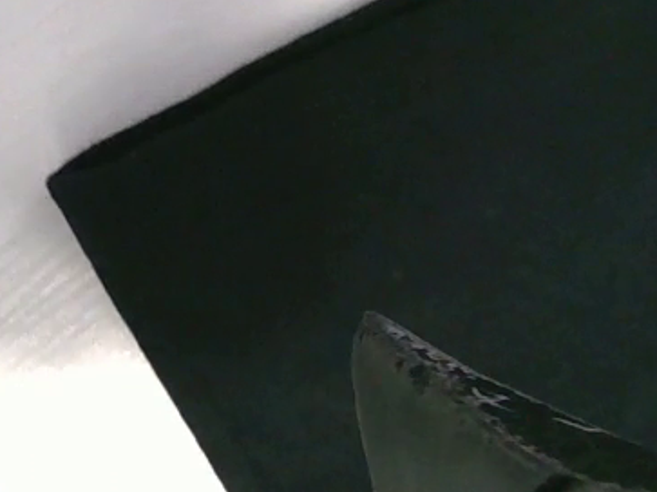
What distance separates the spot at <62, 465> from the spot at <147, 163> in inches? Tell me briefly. About 2.8 inches.
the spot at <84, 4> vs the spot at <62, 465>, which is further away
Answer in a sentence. The spot at <62, 465> is the more distant one.
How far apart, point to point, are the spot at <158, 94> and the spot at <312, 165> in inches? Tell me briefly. 1.4 inches or so.
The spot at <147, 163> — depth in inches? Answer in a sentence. I'd estimate 5.8 inches.
